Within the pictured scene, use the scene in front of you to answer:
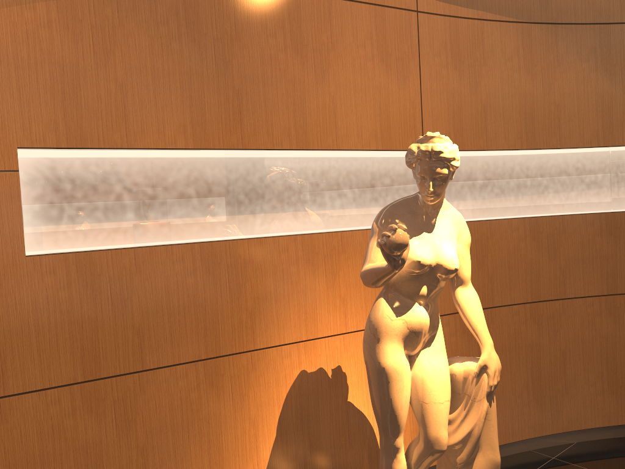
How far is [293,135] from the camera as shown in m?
2.57

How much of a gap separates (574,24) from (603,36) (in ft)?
0.69

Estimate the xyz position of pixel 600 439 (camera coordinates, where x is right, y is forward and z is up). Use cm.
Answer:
(184, 346, -131)

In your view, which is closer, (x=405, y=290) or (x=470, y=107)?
(x=405, y=290)

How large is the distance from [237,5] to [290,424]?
1.95 meters

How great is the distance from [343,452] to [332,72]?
190cm

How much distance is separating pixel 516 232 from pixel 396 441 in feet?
5.23

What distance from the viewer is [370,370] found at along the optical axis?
7.16ft

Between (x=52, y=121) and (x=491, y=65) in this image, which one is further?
(x=491, y=65)

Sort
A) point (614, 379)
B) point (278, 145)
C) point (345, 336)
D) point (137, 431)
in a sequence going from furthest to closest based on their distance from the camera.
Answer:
point (614, 379), point (345, 336), point (278, 145), point (137, 431)

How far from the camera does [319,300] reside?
2.65m

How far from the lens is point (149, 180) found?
7.39 ft

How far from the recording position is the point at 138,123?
2.22 metres

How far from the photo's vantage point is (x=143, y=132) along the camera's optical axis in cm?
223

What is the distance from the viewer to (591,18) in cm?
328

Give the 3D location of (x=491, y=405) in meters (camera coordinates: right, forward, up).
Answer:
(0.73, 2.22, -0.70)

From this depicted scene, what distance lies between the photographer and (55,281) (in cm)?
208

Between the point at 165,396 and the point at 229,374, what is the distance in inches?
11.6

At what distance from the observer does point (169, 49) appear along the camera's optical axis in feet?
7.48

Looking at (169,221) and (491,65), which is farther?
(491,65)

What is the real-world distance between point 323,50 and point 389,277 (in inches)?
49.6

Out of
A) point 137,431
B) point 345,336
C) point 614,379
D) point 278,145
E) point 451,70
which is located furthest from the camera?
point 614,379

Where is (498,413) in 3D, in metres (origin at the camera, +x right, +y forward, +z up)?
(1.11, 3.21, -1.06)
